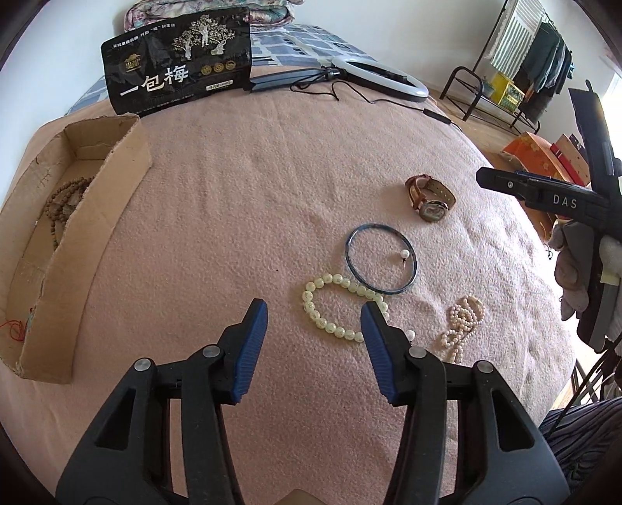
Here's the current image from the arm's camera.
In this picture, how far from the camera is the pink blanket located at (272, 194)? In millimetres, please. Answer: 221 mm
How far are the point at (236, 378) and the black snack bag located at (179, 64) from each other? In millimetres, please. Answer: 401 mm
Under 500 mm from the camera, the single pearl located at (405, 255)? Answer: Yep
